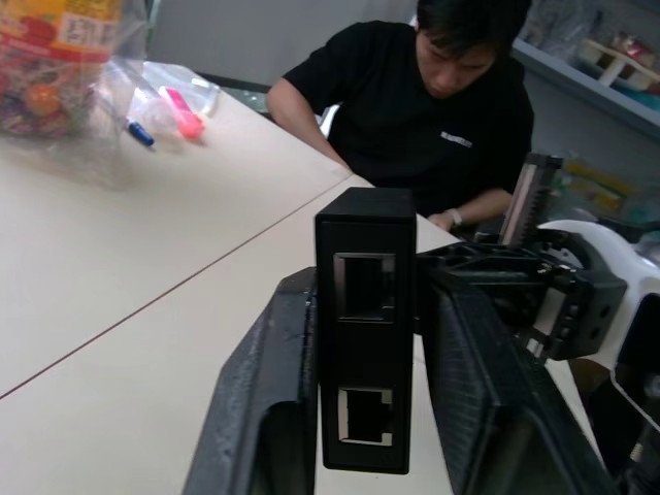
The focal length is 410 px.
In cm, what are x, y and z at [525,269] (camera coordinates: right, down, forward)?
(7.6, 0.8, 15.7)

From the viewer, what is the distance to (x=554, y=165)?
0.18 m

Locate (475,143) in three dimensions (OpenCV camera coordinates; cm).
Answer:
(33.9, -24.3, 93.8)

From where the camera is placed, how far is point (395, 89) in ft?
3.00

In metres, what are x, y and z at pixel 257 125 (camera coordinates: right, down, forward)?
(-0.120, -0.206, 0.677)

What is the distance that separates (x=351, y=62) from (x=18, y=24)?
72.6 cm

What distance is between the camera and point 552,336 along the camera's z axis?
154mm

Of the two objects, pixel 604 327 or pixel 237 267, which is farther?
pixel 237 267

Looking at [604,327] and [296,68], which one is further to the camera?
[296,68]

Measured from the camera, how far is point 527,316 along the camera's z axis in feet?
0.52

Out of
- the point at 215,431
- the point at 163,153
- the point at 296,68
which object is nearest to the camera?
the point at 215,431

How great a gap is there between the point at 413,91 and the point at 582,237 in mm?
801

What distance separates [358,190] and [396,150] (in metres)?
0.88

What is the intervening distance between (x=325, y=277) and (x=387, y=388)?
27 mm

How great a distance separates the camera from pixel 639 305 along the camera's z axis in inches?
6.15

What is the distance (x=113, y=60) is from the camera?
0.34 metres

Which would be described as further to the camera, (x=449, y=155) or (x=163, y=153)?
(x=449, y=155)

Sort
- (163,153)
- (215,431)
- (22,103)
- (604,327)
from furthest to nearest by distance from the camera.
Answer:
(163,153)
(22,103)
(604,327)
(215,431)

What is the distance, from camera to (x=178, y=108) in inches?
20.78

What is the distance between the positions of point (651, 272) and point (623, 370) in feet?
0.14

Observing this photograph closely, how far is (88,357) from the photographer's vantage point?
0.22 metres

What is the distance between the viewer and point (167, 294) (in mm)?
280

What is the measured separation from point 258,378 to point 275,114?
91.3 centimetres
